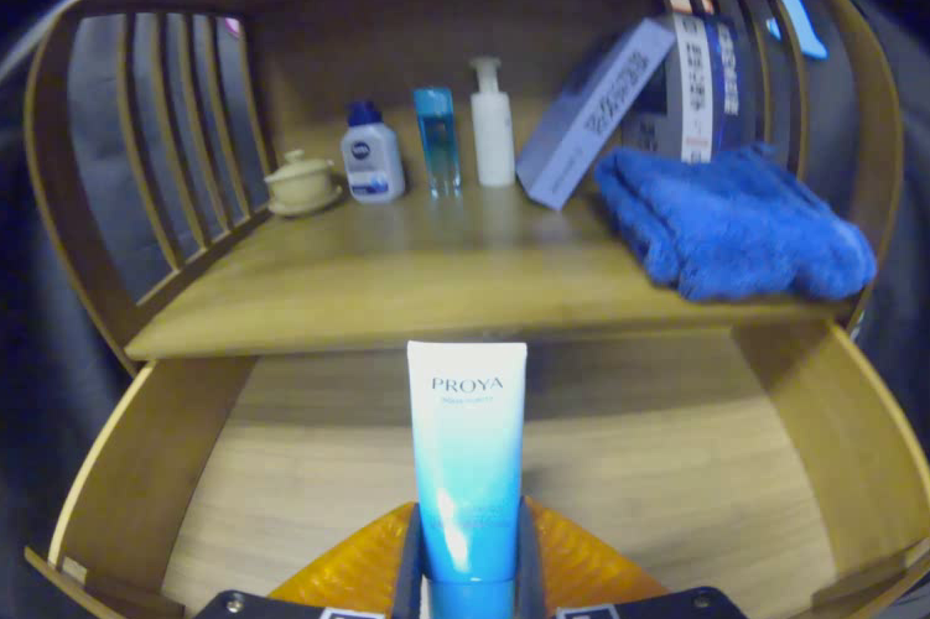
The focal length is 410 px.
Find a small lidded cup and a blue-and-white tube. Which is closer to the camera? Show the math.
Small lidded cup: at (301, 185), depth ~ 37.5 cm
Blue-and-white tube: at (466, 450), depth ~ 12.2 cm
Depths: 12.2 < 37.5
Closer: blue-and-white tube
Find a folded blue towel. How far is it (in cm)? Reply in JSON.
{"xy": [734, 220], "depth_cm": 18.0}
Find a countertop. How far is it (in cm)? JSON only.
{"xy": [363, 289], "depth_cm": 25.4}
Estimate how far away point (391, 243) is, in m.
0.313
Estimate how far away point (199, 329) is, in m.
0.235
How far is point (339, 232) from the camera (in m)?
0.350
